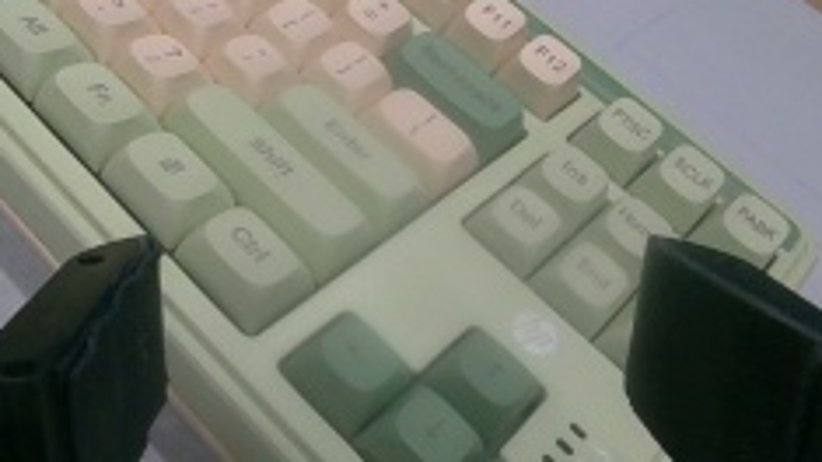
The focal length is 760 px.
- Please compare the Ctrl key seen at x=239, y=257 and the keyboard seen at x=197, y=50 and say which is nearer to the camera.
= Ctrl key
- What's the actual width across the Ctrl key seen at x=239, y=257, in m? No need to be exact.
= 0.02
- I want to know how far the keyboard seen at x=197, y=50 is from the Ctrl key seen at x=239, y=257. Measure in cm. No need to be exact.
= 6
